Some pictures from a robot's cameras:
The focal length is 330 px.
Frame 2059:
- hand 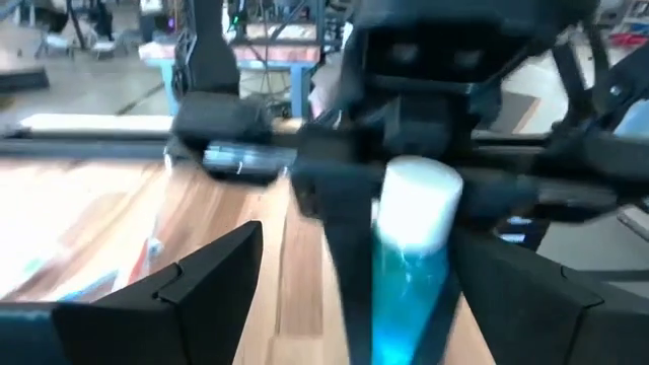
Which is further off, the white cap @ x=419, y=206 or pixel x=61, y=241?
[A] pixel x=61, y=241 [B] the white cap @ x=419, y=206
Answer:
[A]
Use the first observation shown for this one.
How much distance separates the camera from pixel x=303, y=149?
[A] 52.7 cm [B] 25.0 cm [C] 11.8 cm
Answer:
[C]
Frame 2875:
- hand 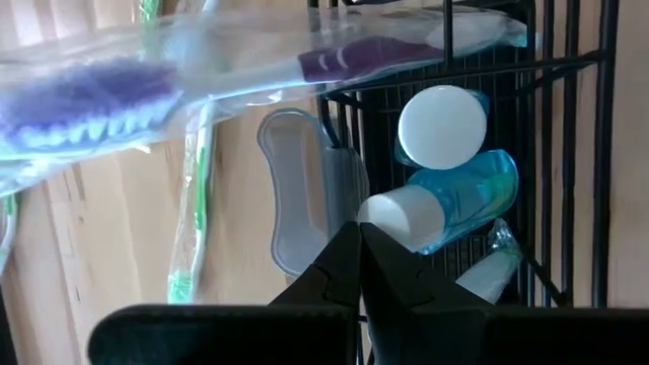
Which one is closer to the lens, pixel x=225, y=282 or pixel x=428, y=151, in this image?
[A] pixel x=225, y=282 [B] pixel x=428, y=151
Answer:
[B]
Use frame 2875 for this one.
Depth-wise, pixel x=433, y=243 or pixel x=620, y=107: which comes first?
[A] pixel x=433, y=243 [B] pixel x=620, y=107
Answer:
[A]
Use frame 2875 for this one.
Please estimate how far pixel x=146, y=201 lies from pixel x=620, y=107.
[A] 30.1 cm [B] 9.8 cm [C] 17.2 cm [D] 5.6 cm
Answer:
[A]
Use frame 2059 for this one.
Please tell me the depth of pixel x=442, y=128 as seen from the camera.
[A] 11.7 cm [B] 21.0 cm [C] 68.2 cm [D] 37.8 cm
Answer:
[A]
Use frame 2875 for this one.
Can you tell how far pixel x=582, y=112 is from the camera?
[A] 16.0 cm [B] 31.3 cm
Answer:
[A]
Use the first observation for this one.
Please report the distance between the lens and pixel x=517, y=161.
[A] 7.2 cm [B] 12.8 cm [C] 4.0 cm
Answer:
[B]
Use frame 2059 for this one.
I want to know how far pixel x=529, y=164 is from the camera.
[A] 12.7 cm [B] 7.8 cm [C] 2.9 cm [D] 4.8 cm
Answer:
[A]
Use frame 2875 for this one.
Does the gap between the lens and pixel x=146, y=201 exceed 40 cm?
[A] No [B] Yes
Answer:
[A]
